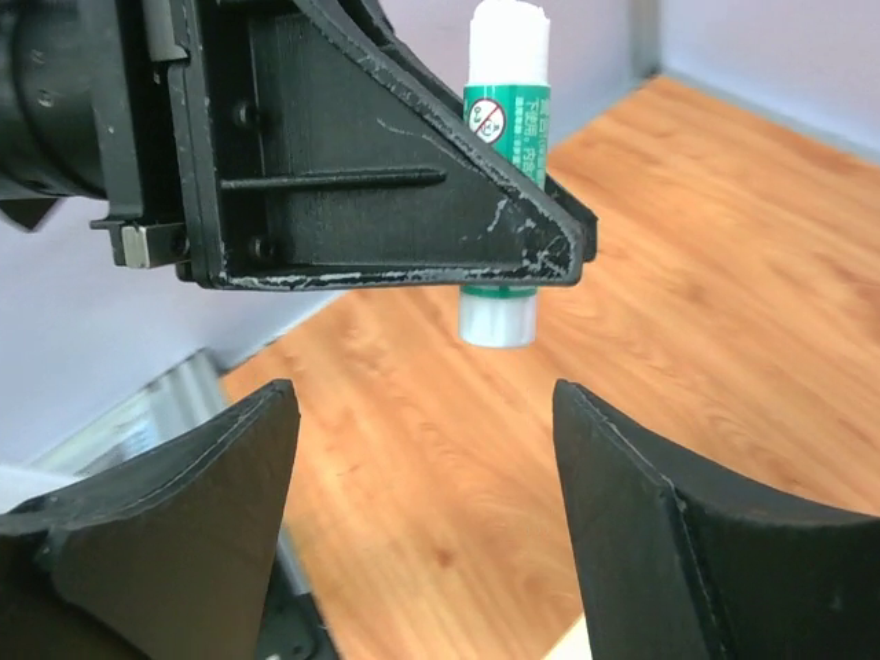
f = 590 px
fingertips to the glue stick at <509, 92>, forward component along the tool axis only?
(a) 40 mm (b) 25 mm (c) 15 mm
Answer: (a)
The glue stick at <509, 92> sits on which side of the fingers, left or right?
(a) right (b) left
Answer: (a)
